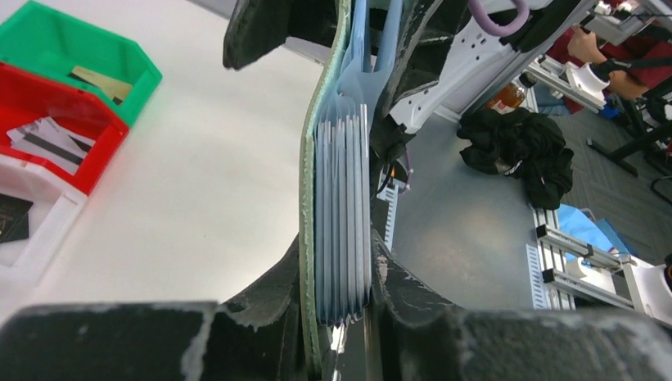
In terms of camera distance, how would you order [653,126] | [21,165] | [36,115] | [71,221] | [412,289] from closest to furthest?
[412,289]
[21,165]
[71,221]
[36,115]
[653,126]

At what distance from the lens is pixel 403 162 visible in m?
0.756

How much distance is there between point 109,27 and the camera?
63.2 centimetres

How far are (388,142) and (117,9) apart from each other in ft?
1.832

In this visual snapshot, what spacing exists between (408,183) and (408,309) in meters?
0.679

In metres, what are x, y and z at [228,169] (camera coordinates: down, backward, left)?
(-0.035, -0.589, 0.177)

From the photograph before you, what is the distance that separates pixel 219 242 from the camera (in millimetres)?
525

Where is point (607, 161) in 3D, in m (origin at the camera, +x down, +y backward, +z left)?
(-0.247, -2.967, -2.342)

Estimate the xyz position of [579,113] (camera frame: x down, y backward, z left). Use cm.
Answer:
(-72.0, -322.7, -227.2)

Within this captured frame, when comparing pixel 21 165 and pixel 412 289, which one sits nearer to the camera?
pixel 412 289

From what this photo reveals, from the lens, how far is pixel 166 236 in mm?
501

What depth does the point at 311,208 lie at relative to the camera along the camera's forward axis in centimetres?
8.7

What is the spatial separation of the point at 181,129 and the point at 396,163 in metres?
0.417

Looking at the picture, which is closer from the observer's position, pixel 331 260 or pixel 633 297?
pixel 331 260

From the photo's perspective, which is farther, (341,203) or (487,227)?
(487,227)

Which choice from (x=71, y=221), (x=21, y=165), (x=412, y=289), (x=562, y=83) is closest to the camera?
(x=412, y=289)

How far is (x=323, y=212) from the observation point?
89mm

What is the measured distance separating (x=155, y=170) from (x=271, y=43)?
0.445 m

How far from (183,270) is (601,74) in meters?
1.486

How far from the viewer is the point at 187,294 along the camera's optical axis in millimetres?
476

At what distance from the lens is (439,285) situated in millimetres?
640

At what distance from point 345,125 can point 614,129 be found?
429.6 cm

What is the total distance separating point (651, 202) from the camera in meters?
2.913
